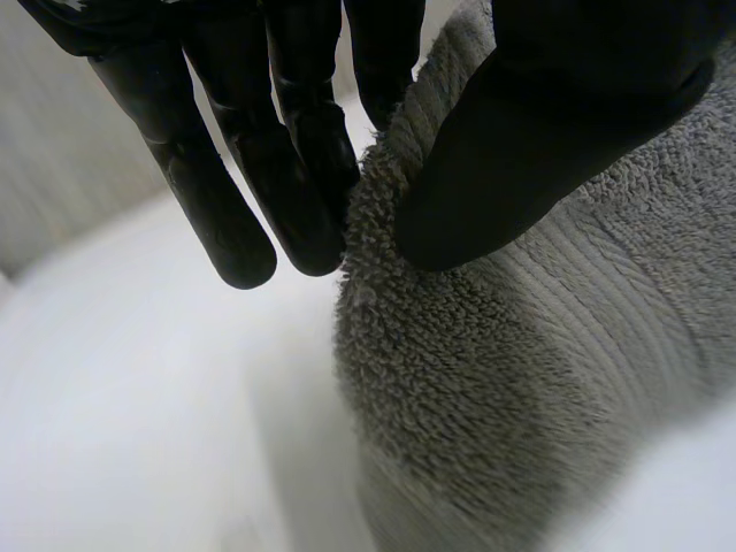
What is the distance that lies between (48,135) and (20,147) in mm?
38

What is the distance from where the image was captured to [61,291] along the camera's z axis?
1.593 feet

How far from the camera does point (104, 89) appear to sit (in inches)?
22.73

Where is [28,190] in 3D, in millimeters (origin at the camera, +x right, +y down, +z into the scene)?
(-453, -119, 594)

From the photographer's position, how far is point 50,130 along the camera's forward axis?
57.5cm

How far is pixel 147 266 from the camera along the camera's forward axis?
1.498 ft

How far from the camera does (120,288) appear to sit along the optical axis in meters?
0.44

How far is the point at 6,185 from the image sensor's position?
58.3 centimetres

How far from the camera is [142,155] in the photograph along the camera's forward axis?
0.63m

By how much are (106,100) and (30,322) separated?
308 mm

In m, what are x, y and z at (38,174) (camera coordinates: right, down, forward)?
(-0.437, -0.140, 0.591)

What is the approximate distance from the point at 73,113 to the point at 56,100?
0.02m

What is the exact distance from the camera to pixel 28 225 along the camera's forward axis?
613mm

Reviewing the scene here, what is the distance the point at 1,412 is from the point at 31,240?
376 mm

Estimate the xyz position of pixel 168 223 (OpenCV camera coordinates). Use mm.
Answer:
(-236, -66, 529)

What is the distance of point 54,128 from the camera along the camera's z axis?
0.58m

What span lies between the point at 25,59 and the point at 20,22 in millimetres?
38
